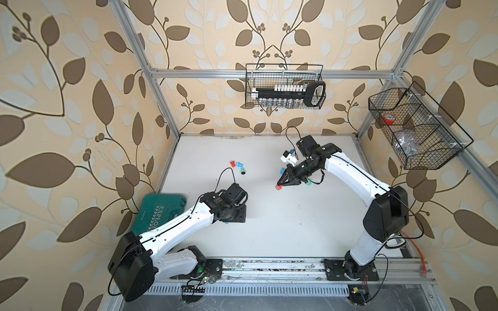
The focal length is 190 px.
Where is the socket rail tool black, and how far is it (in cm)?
(311, 93), 84.6 cm
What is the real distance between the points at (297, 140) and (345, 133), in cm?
33.1
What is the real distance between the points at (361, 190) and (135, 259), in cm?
55.9
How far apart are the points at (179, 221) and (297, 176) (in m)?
0.434
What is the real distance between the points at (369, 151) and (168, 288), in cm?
124.9
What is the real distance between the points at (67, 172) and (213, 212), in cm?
45.1
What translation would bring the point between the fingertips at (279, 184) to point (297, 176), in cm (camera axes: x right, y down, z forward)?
6.1, -4.1, -7.1
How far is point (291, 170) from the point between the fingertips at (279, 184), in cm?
10.8
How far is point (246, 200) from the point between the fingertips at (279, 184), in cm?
18.8
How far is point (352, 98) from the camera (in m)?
1.058
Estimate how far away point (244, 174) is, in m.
1.040
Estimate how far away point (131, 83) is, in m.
0.844
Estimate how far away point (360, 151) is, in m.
1.175
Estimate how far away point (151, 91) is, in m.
0.989
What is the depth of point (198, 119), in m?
1.165
